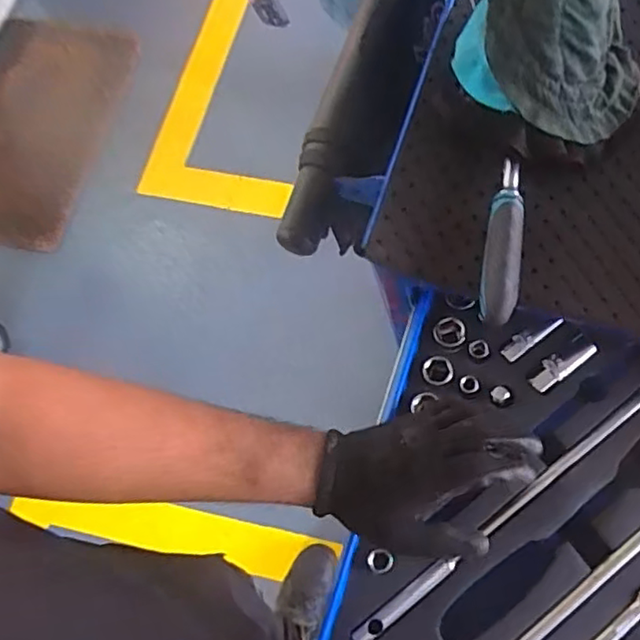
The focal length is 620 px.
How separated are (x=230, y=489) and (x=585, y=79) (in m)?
0.418

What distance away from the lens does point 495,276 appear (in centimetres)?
44.4

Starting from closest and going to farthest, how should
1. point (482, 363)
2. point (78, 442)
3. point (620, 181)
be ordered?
point (78, 442) < point (620, 181) < point (482, 363)

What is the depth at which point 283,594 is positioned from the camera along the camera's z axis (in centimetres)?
132.5

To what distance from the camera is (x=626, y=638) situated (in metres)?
0.429

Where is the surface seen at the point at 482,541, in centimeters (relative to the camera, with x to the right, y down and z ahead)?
(12.2, 16.6, 43.3)

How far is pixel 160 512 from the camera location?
1.430 m

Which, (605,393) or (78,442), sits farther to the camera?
(605,393)

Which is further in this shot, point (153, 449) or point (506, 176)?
point (506, 176)

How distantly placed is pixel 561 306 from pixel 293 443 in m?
0.231

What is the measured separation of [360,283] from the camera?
1606mm

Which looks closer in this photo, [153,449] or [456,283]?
[153,449]

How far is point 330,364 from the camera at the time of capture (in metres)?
1.654

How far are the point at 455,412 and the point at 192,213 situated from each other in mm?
1457

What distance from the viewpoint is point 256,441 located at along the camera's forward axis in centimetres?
45.8

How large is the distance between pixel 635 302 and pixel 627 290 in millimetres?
12

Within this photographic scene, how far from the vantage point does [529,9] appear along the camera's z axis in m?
0.470

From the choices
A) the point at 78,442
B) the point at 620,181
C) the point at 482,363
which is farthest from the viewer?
the point at 482,363

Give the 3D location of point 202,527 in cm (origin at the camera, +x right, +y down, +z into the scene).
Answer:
(-24.7, 47.2, 142.9)

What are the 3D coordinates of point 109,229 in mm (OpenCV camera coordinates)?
(-540, -228, 1869)

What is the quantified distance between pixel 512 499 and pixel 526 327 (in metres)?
0.153

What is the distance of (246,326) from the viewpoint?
1743 millimetres

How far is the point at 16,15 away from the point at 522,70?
2296 mm
